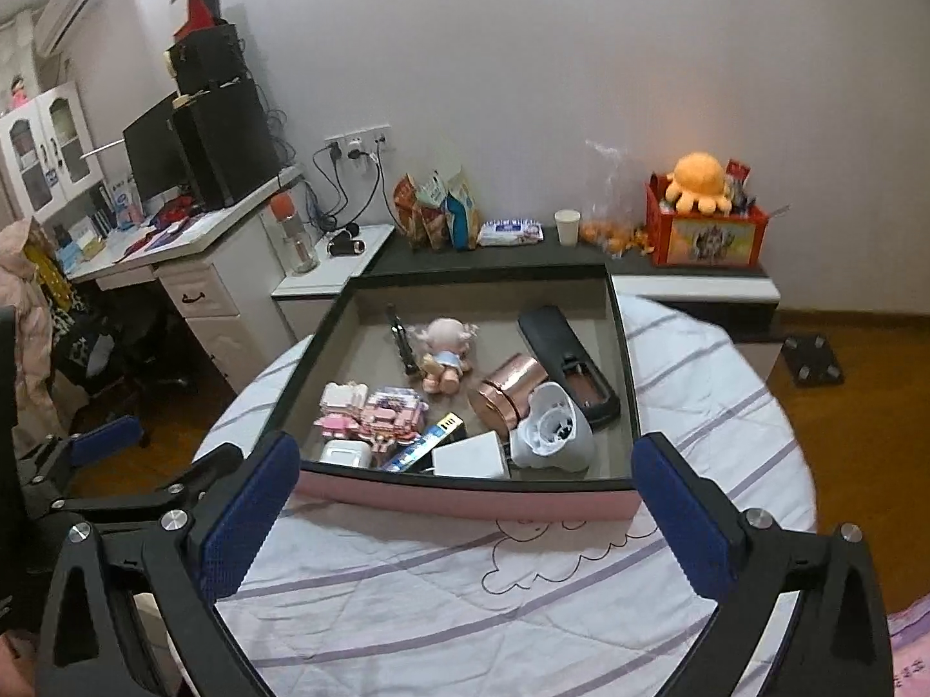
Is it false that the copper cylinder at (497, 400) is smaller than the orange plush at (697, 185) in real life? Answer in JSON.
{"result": "no"}

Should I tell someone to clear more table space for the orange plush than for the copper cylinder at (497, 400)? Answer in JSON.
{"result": "yes"}

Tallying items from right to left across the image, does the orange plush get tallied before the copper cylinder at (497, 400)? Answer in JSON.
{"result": "yes"}

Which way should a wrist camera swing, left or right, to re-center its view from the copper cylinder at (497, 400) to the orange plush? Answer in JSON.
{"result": "right"}

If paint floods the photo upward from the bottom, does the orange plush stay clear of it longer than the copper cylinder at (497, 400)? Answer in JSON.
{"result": "yes"}

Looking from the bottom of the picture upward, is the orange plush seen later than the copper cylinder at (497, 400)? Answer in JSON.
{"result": "yes"}

